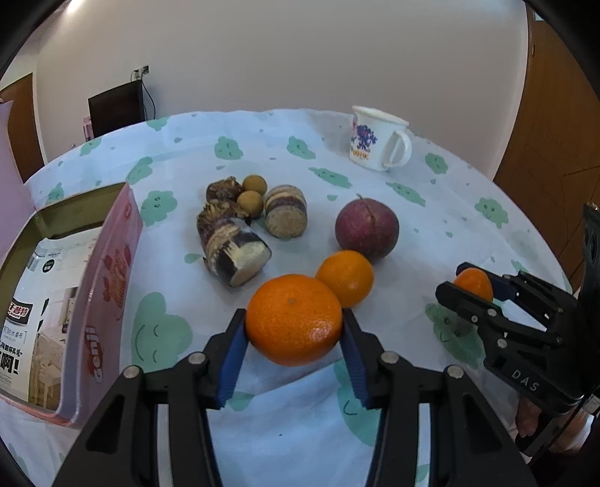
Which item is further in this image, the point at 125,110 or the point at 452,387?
the point at 125,110

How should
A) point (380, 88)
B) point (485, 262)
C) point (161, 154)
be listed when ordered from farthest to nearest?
point (380, 88) → point (161, 154) → point (485, 262)

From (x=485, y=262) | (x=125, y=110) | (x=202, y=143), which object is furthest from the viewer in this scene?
(x=125, y=110)

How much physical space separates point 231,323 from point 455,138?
1476 millimetres

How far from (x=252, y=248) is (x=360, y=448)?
0.433 feet

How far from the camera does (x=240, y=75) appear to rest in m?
1.00

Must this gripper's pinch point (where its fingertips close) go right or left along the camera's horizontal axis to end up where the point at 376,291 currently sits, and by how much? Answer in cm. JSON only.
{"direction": "right", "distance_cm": 6.2}

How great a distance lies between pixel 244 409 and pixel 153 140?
1.252ft

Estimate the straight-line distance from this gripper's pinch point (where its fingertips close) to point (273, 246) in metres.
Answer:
0.07

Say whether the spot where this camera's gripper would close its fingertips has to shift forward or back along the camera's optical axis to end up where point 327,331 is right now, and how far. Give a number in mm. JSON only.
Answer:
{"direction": "back", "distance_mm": 35}

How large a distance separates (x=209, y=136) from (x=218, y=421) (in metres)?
0.38

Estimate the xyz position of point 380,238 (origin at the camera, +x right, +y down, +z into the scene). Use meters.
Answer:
(0.062, -0.013, 0.156)

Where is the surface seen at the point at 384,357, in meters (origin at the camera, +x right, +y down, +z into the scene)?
(0.034, 0.037, 0.075)

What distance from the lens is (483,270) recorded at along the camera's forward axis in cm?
13.9

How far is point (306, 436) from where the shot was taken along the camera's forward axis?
0.294ft

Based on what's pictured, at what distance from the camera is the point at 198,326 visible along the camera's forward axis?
0.13 m

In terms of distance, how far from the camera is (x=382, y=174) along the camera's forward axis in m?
0.34

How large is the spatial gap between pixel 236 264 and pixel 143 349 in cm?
8.1

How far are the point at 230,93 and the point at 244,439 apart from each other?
4.968ft

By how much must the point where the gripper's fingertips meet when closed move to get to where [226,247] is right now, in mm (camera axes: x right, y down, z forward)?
(-40, -40, 3)

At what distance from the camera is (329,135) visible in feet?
1.27

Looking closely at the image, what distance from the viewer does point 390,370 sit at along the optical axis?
0.07 metres

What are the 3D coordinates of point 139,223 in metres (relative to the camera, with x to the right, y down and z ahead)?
(-0.146, -0.031, 0.180)

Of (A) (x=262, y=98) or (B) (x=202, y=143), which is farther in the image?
(A) (x=262, y=98)

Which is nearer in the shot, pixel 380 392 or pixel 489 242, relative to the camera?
pixel 380 392

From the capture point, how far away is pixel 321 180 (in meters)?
0.28

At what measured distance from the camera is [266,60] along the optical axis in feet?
3.02
